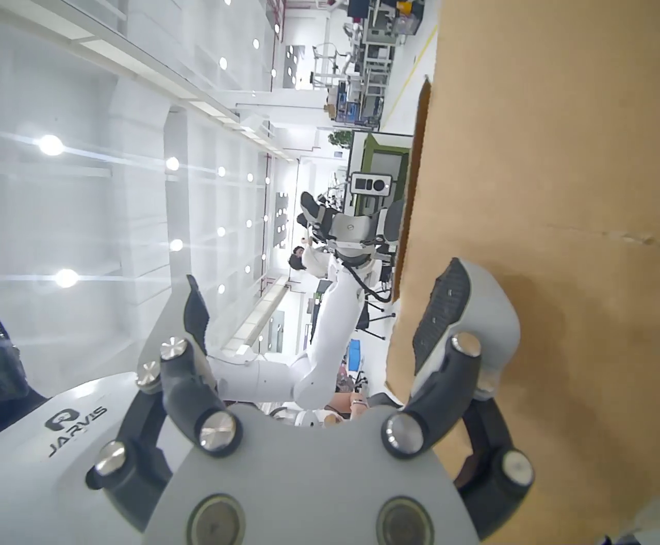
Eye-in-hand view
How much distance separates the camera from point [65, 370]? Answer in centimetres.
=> 317 cm.
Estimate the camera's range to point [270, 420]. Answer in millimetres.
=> 60 mm.
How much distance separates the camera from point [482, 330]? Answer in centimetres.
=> 7 cm.
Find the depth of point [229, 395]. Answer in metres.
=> 0.54 m.
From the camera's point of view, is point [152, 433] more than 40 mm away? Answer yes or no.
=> Yes.
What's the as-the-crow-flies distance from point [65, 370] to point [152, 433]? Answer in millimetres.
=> 4938 mm.
